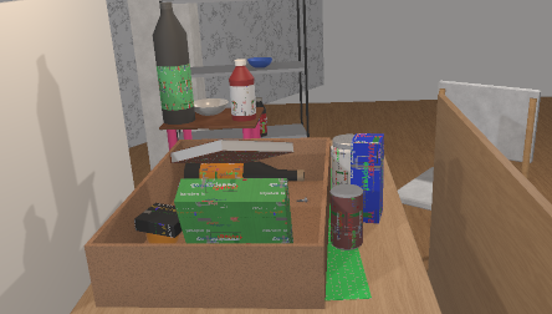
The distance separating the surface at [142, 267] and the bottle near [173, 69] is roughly 683 millimeters.
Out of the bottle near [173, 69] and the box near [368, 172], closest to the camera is the box.
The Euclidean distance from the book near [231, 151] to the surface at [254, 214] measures 211 millimeters.
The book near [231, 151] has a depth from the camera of 1182 millimeters.
